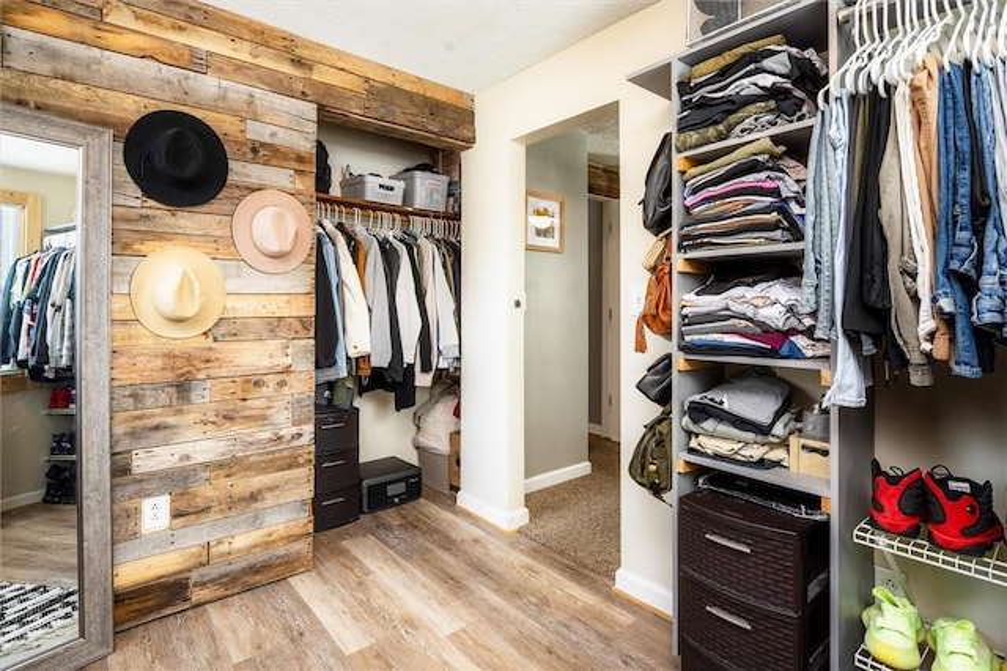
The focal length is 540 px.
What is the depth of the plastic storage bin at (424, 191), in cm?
323.6
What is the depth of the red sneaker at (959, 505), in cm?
128.4
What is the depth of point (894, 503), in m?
1.36
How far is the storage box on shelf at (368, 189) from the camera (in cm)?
309.6
